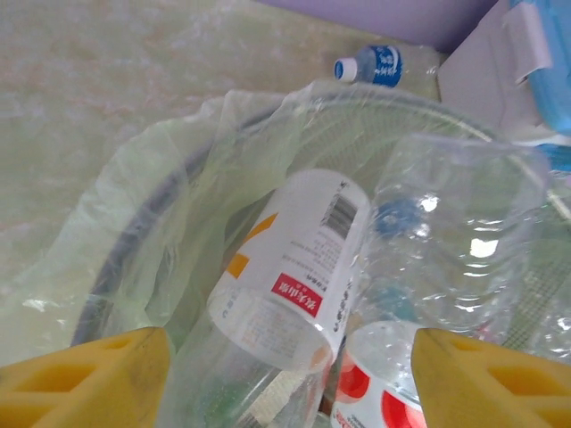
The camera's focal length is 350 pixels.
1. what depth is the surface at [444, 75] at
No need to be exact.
I'd say 0.58 m.
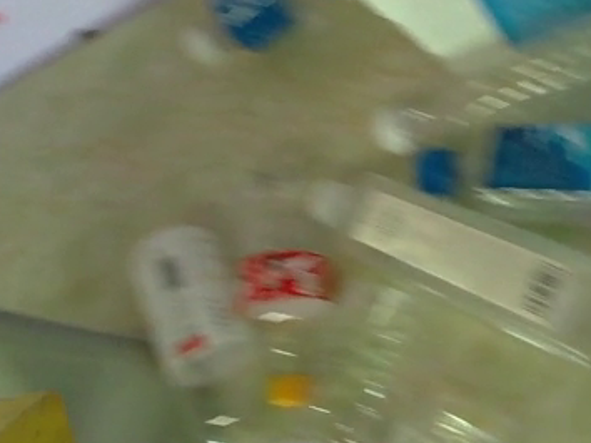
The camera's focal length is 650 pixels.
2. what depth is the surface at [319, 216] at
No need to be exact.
I'd say 0.44 m.
